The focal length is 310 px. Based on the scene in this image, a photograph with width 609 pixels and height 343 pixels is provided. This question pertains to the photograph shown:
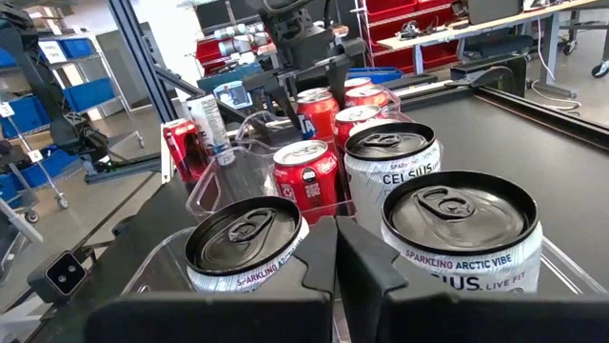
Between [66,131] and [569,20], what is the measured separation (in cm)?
469.1

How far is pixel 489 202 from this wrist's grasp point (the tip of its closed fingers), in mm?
63

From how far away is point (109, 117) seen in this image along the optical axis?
4.632m

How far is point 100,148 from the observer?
2.454 ft

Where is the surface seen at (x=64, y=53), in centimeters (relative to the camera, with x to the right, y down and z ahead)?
(-306.8, -150.7, 384.8)

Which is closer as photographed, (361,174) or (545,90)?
(361,174)

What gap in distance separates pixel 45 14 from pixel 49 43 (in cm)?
38.3

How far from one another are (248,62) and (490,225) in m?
3.410

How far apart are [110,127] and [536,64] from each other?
555.0 centimetres

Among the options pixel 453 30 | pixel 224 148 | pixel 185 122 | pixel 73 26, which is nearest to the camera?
pixel 185 122

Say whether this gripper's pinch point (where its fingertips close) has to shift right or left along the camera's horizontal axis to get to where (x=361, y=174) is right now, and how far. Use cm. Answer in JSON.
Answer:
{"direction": "right", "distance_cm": 2.1}

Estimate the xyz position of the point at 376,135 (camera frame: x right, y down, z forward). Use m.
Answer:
(0.045, -0.024, 0.198)

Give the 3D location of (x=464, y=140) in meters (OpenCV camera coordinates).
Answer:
(0.277, -0.057, 0.535)

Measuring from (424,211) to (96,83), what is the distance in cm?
492.4

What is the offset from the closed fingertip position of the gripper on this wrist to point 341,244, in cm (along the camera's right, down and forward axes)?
(-0.1, 0.2, -2.2)

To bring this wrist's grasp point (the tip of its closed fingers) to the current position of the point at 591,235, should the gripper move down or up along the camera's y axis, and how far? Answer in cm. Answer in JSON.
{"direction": "down", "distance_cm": 4.2}

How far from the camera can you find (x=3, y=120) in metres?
3.182

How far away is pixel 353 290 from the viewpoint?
7.9cm

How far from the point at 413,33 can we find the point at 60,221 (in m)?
3.917

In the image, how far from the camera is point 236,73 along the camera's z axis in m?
3.179

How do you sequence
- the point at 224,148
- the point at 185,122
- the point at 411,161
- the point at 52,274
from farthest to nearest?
1. the point at 224,148
2. the point at 185,122
3. the point at 52,274
4. the point at 411,161

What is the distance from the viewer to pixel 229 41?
10.535 ft

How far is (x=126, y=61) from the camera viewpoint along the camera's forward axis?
439.7 cm

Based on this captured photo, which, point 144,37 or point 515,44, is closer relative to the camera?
point 144,37

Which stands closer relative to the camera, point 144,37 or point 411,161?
point 411,161

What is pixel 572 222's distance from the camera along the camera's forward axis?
313 mm

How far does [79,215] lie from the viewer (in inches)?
114.22
